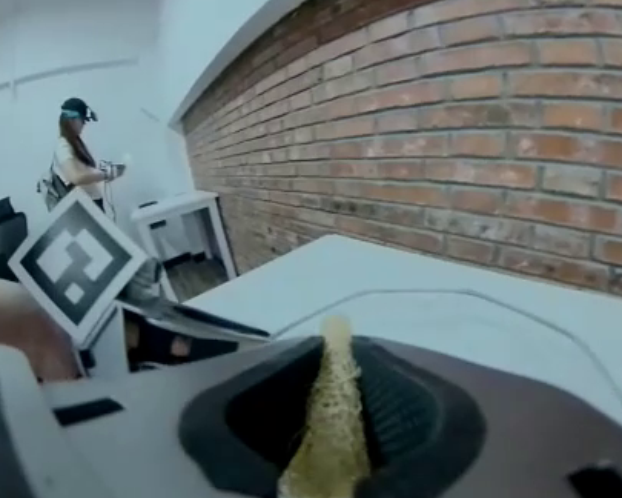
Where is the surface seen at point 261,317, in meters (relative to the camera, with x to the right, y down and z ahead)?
(-0.076, 0.106, 0.358)

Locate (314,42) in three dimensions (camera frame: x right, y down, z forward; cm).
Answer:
(-0.8, -61.3, 53.9)

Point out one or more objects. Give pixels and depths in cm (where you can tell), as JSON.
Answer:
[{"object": "person", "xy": [77, 156]}, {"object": "sponge", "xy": [332, 415], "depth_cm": 9.3}]

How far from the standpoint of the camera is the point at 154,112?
1749 mm

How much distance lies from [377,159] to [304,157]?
29.6 cm

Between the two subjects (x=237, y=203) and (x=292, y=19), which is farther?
(x=237, y=203)

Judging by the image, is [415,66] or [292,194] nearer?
[415,66]

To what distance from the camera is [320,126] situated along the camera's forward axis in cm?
65.3

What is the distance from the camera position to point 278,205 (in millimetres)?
999

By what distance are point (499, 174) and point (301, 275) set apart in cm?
43.6

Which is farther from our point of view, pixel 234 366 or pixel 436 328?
pixel 436 328

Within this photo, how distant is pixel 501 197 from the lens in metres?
0.359

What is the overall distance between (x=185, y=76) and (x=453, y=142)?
1.504 m

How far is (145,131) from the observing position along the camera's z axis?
1.771m

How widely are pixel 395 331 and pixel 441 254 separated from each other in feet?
1.035

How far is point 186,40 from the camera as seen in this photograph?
0.961 meters

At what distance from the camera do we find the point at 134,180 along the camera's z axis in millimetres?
1864

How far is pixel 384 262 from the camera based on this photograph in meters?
0.448
